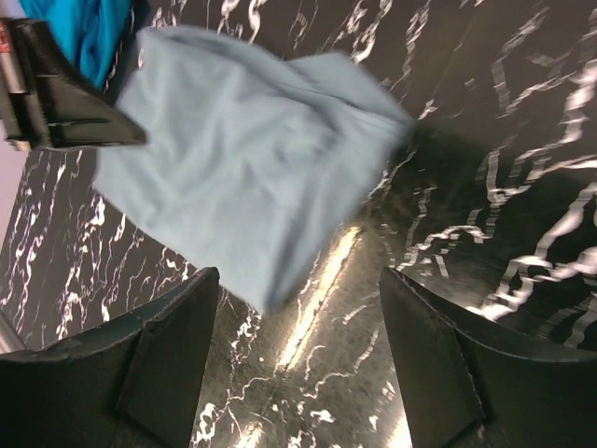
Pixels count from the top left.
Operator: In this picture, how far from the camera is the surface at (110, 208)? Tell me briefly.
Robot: Its depth is about 503 mm.
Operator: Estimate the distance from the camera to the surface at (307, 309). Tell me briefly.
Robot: Roughly 349 mm.
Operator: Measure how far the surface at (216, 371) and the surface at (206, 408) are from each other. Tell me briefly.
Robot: They're about 48 mm apart.
